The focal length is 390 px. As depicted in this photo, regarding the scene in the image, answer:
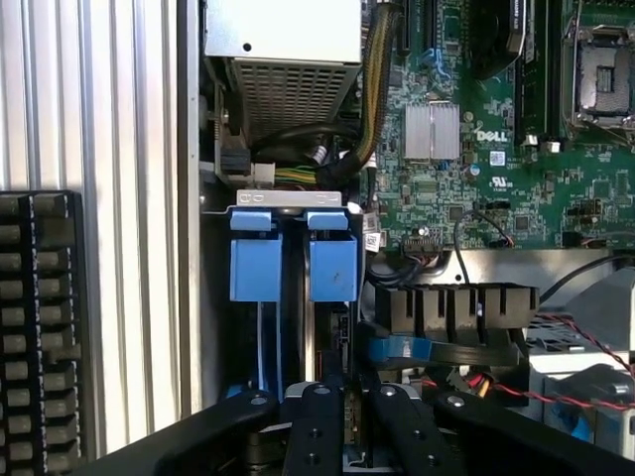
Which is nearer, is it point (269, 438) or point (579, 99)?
point (269, 438)

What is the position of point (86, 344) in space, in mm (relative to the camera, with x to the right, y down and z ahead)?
(-178, 79, 300)

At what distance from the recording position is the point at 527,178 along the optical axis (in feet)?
1.065

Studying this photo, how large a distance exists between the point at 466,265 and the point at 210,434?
28.9cm

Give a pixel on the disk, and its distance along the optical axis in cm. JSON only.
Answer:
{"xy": [332, 268], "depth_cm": 16.9}

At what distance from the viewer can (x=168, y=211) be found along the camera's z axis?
318 millimetres

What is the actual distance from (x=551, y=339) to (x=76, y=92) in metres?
0.405

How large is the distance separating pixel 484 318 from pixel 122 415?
0.960ft

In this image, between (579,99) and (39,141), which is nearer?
(39,141)

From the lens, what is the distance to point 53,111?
30.4 centimetres

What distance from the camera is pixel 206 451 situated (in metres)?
0.089

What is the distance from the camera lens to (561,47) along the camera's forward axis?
321 mm

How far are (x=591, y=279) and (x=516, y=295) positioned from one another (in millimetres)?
148

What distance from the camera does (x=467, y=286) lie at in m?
0.258

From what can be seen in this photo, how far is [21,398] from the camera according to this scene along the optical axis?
0.897 feet

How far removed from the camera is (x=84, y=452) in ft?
0.968

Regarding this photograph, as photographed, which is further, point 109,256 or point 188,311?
point 109,256

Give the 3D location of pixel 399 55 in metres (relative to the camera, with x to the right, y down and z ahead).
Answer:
(0.065, -0.149, 0.308)
